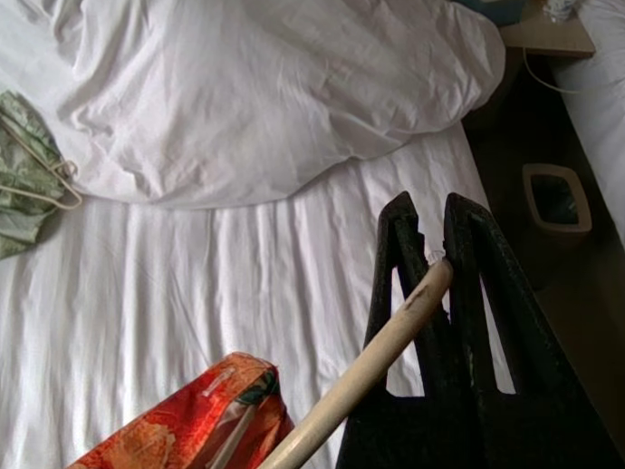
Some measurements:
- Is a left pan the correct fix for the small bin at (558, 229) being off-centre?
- No.
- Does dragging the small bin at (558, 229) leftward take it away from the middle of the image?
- No.
